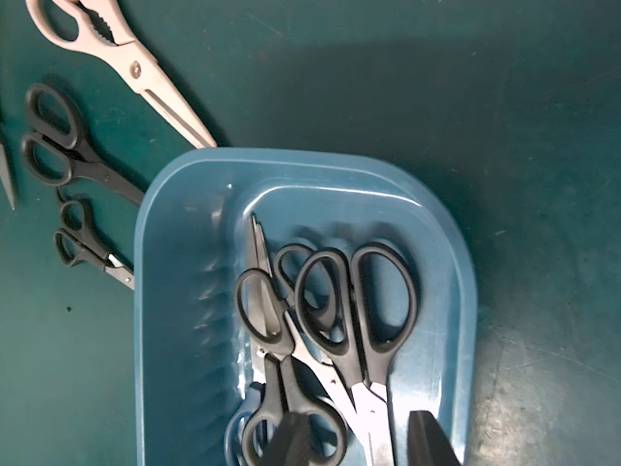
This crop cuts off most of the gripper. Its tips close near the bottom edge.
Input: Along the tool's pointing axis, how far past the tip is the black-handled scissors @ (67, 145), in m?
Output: Roughly 0.23m.
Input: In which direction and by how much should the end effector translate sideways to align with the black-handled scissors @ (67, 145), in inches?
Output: Left: 8in.
